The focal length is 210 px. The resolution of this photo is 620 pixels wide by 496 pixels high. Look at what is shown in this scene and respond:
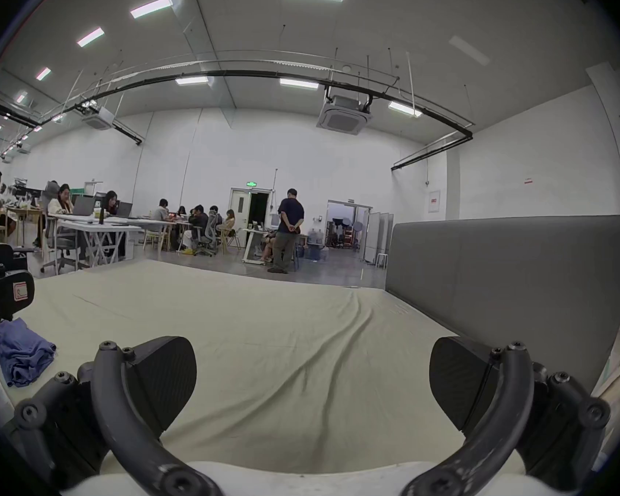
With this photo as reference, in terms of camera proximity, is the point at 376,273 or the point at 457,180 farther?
the point at 457,180

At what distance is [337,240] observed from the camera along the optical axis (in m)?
8.459

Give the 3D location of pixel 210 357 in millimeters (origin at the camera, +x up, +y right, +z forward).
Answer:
(-299, -269, 478)

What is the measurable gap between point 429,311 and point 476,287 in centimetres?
33.8

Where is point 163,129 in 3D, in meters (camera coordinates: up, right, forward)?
(4.707, -6.000, 6.125)

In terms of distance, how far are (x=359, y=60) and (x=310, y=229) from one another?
17.672 feet

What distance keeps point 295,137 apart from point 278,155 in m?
0.959

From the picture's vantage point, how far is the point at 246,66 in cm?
412.8

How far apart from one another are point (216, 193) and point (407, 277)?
7.160 metres

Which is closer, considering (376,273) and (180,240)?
(180,240)

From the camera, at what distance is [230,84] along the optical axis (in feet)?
16.540

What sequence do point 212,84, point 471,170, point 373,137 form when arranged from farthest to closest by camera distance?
point 373,137 → point 471,170 → point 212,84

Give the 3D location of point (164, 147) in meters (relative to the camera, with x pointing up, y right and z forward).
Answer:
(3.854, -5.738, 6.245)

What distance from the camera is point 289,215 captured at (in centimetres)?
388.2

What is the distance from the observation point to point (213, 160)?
21.771ft

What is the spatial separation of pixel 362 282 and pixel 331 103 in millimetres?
3778

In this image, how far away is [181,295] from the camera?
2.793ft

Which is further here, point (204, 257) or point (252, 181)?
point (252, 181)

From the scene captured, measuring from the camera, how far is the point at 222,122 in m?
6.491

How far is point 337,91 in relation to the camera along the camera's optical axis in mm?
5091

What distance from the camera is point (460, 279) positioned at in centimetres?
74.7

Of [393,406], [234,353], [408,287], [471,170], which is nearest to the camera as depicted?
[393,406]

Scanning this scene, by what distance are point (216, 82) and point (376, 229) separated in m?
6.946
